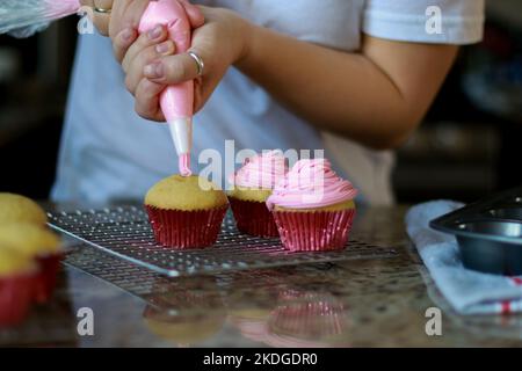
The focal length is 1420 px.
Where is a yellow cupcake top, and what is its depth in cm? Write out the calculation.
Pixel: (186, 194)
Endpoints: (147, 193), (225, 195)
Size in the image = √((225 − 147)² + (195 − 193)²) = 78 px
Actual size ≈ 6.5 cm
Depth = focal length × actual size ÷ size in the image = 1420 × 6.5 ÷ 78 = 118.3 cm
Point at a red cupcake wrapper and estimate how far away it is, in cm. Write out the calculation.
Pixel: (186, 226)
Endpoints: (152, 226), (220, 226)
Size in the image = 220 − 152 = 68 px
Actual size ≈ 5.6 cm
Depth = focal length × actual size ÷ size in the image = 1420 × 5.6 ÷ 68 = 116.9 cm
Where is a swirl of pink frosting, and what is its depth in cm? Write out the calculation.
Pixel: (311, 187)
Endpoints: (268, 197), (349, 182)
Size in the image = √((349 − 268)² + (197 − 182)²) = 82 px
Actual size ≈ 6.8 cm
Depth = focal length × actual size ÷ size in the image = 1420 × 6.8 ÷ 82 = 117.8 cm
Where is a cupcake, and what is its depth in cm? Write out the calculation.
Pixel: (313, 208)
Endpoints: (309, 159), (317, 251)
Size in the image = √((317 − 309)² + (251 − 159)²) = 92 px
Actual size ≈ 7.6 cm
Depth = focal length × actual size ÷ size in the image = 1420 × 7.6 ÷ 92 = 117.3 cm
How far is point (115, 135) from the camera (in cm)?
143.9
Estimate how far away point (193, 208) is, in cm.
118.2
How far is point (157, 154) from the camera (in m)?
1.42
